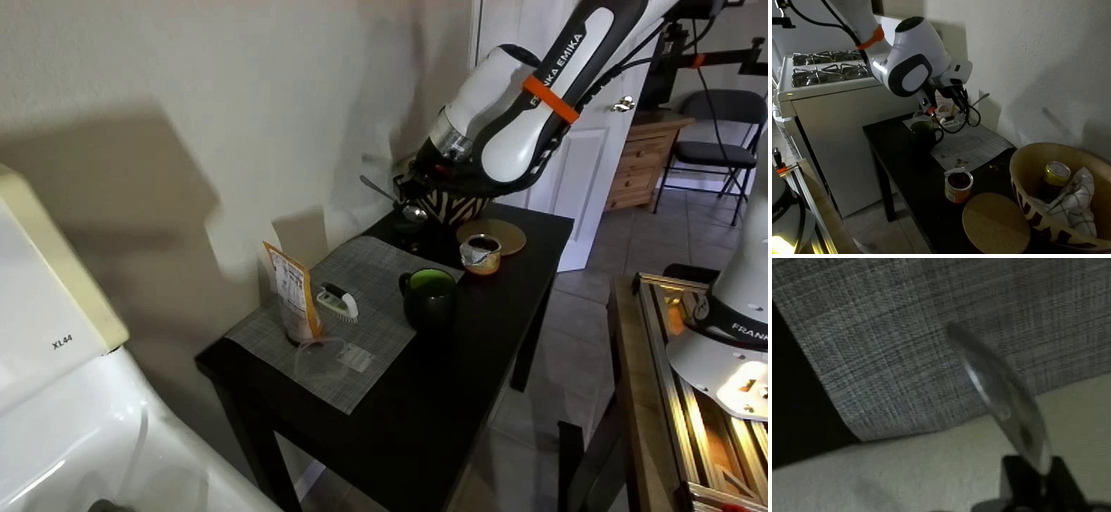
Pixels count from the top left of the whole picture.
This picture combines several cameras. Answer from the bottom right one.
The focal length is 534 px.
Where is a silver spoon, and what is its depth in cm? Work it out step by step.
Location: (1004, 398)
Edges: (986, 404), (1024, 382)
Size in the image = √((1024 - 986)² + (404 - 382)²) = 44 px
Real size ≈ 1.3 cm
Distance from the camera = focal length × real size / size in the image = 534 × 1.3 / 44 = 15.8 cm
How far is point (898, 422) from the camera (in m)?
0.44
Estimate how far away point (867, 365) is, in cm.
38.0
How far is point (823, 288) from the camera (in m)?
0.32
